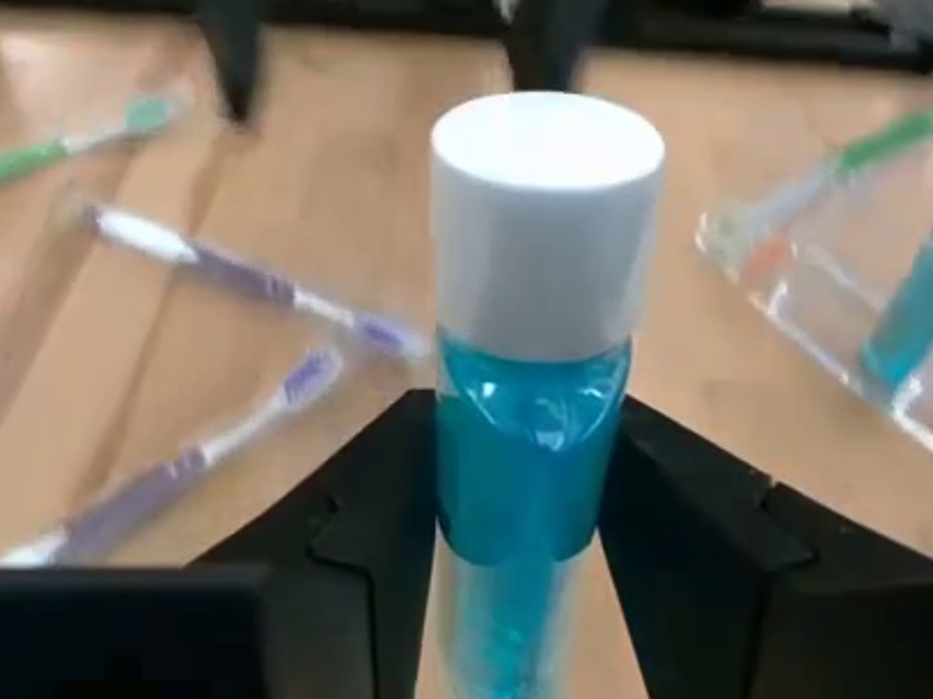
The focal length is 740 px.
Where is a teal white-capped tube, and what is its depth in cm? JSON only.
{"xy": [544, 159], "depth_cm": 6.7}
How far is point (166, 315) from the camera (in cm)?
32.3
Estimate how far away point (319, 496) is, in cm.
7.1
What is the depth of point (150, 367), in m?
0.302
